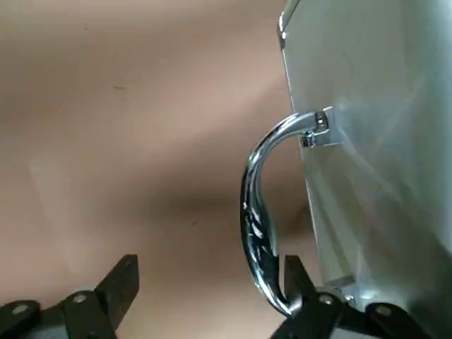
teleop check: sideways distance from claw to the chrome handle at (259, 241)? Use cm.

2.6 cm right to line up with the chrome handle at (259, 241).

